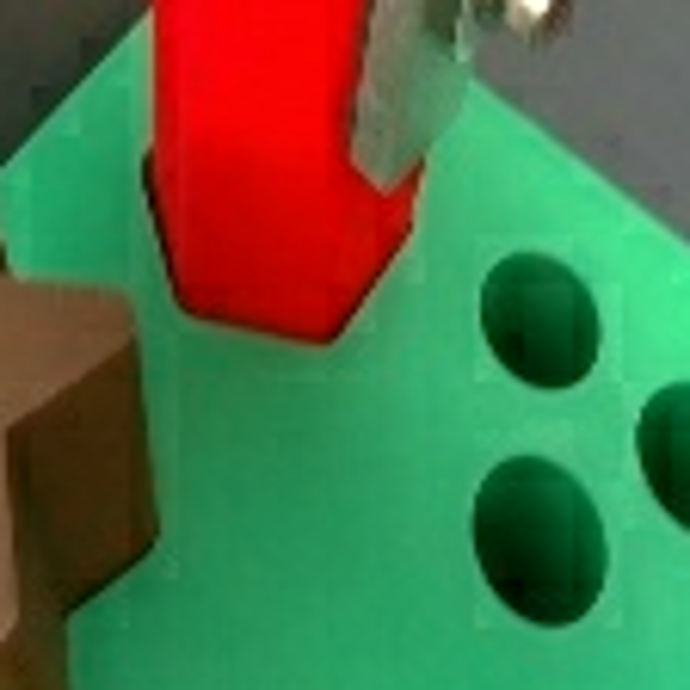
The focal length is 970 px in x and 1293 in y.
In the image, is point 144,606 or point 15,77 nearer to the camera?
point 144,606

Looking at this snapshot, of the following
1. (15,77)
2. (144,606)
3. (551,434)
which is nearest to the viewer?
(144,606)

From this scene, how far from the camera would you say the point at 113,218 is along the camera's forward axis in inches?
7.00

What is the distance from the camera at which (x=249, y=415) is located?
16.7 centimetres

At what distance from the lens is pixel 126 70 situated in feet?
0.622

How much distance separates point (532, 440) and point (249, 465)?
0.048 metres

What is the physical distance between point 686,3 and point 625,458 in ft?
0.505

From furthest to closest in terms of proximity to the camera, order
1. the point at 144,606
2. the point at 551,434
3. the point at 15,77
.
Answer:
the point at 15,77, the point at 551,434, the point at 144,606

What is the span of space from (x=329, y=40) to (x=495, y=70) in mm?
151

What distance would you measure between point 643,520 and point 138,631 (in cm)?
8.3

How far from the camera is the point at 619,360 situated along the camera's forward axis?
0.590 ft

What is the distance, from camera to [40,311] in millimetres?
117

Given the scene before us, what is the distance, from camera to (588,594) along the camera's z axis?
17.2 centimetres

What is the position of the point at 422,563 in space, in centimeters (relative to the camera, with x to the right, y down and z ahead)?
(1.2, 2.6, 16.1)

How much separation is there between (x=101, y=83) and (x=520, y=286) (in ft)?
0.288

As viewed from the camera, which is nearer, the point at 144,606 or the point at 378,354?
the point at 144,606

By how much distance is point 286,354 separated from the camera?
0.172 meters

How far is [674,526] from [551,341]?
0.128ft

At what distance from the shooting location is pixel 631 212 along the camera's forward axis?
0.193m

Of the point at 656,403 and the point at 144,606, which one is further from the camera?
the point at 656,403

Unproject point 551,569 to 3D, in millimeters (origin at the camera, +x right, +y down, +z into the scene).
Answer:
(36, 30, 184)

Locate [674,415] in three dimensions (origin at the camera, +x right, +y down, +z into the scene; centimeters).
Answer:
(5.9, 0.9, 18.5)

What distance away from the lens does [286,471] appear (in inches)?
6.44
